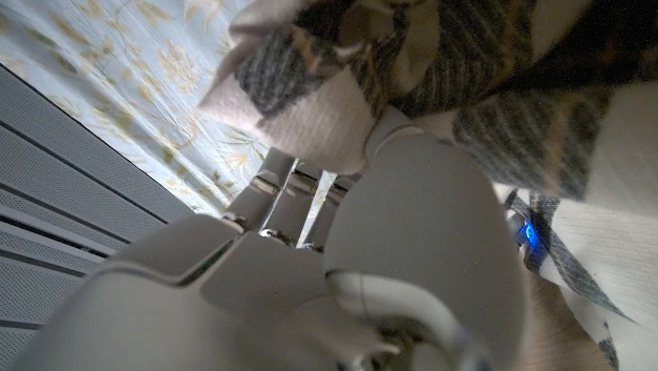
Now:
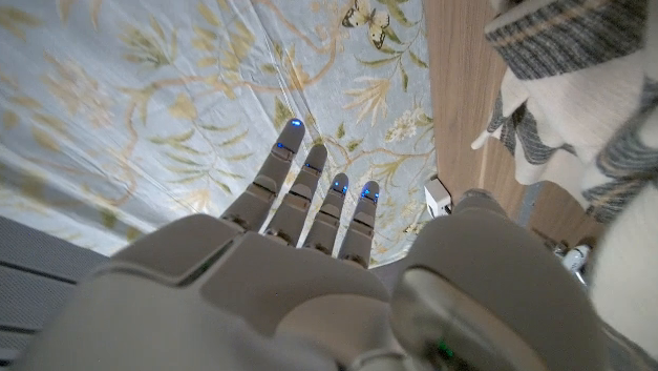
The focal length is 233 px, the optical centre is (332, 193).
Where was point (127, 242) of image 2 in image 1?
[176, 177]
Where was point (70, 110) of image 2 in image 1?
[169, 77]
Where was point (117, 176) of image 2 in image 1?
[184, 128]
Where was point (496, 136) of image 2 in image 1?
hidden
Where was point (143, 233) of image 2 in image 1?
[189, 173]
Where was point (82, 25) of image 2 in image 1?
[197, 26]
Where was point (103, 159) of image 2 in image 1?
[179, 114]
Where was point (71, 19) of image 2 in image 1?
[191, 21]
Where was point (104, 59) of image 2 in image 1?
[204, 50]
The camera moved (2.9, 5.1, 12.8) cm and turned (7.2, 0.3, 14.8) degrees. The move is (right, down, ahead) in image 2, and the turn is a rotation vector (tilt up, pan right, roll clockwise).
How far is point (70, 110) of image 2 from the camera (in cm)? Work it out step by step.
In image 1: (169, 77)
Lens distortion: small, but non-square pixels can throw off triangulation
Depth by eye ≈ 34.9 cm
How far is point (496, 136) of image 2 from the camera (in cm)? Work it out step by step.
In image 1: hidden, so can't triangulate
Depth by eye ≈ 35.3 cm
